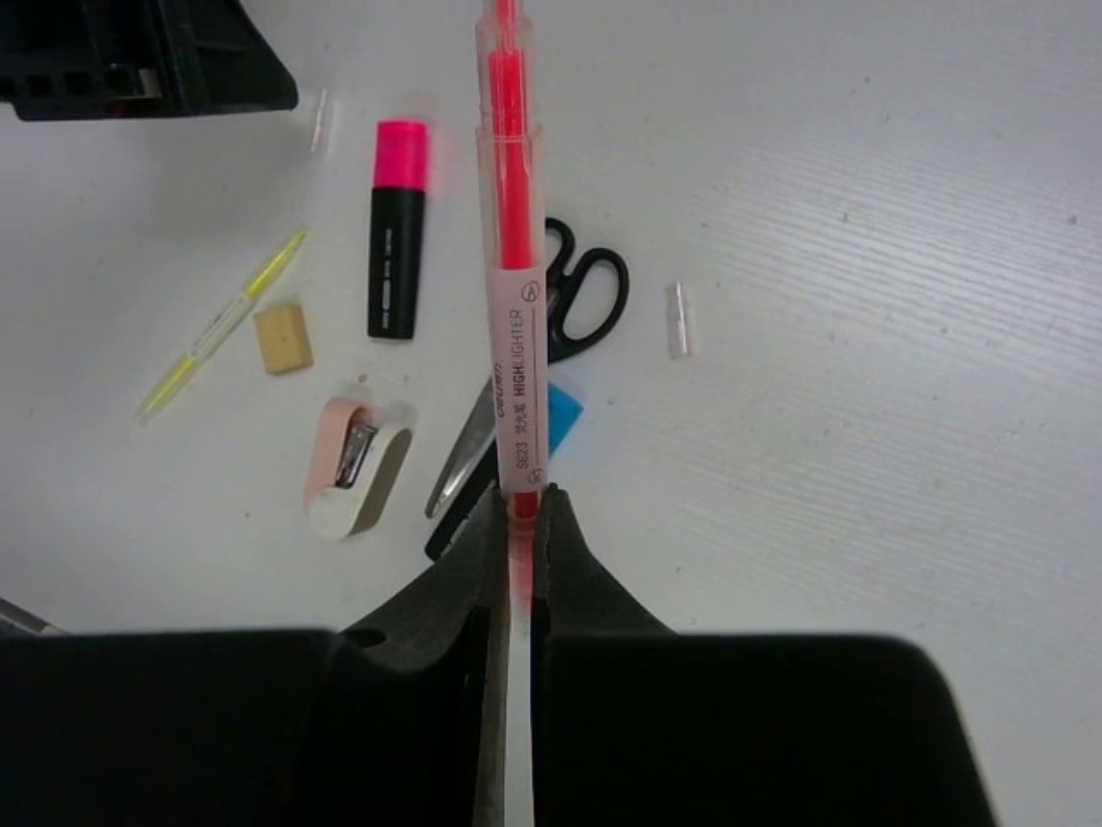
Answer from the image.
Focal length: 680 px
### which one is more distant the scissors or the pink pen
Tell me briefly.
My answer is the scissors.

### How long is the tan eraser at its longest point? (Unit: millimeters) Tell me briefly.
34 mm end to end.

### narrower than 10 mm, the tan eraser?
No.

